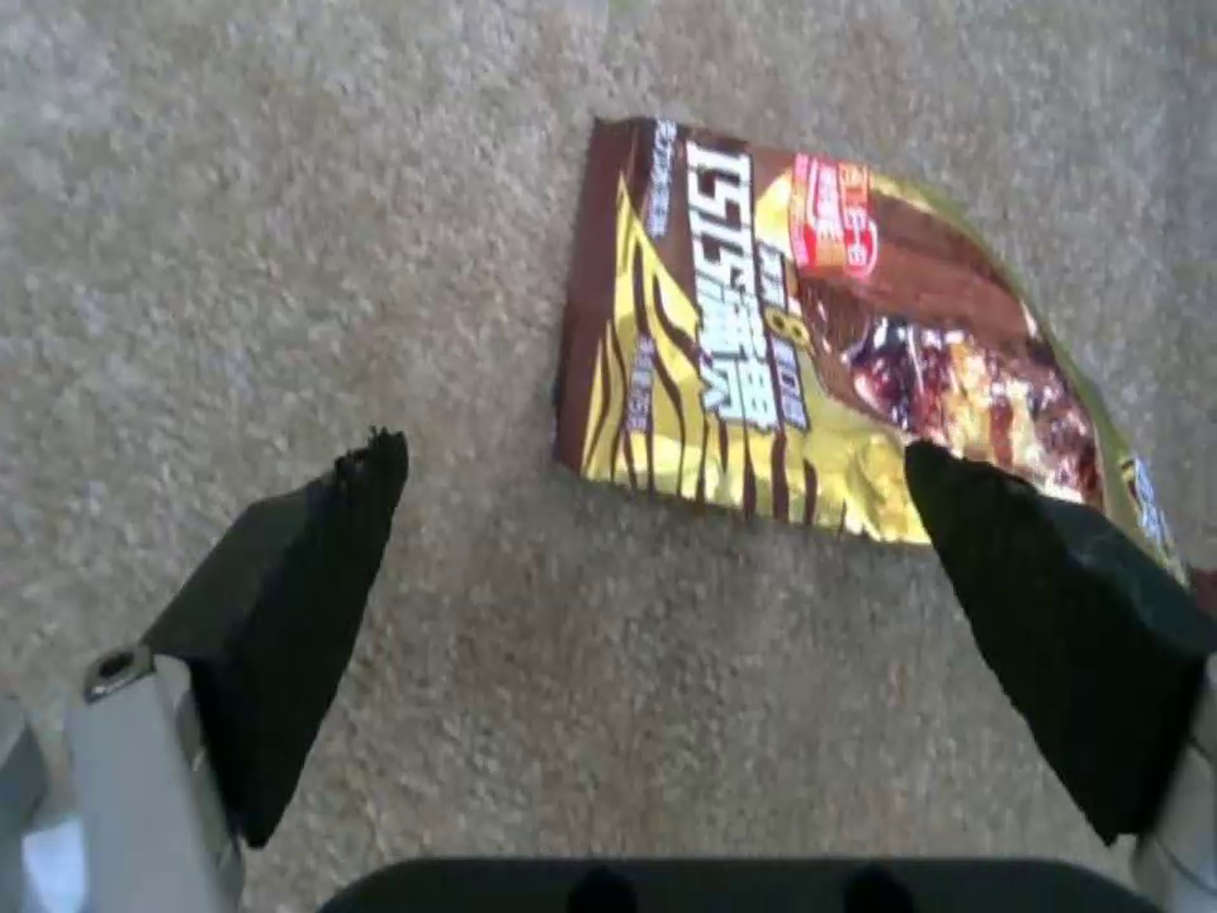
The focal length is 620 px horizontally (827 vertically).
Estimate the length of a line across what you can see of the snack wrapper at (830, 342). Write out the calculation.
True size ≈ 14.2 cm
Edges: (567, 287), (1095, 398)
Size in the image = √((1095 − 567)² + (398 − 287)²) = 540 px
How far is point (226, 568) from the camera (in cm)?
8.1
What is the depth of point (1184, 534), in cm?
19.3
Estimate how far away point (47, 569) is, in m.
0.118
